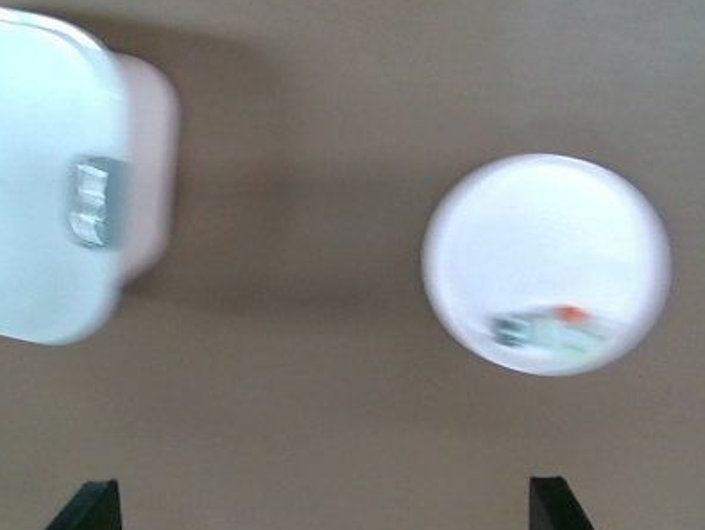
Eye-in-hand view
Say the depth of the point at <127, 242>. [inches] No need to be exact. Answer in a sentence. It's 21 inches away.
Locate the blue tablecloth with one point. I can't answer that: there isn't a blue tablecloth in the photo.
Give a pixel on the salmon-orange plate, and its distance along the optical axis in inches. This image doesn't seem to have a salmon-orange plate in it.
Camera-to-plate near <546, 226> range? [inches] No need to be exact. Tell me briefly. Maybe 22 inches.
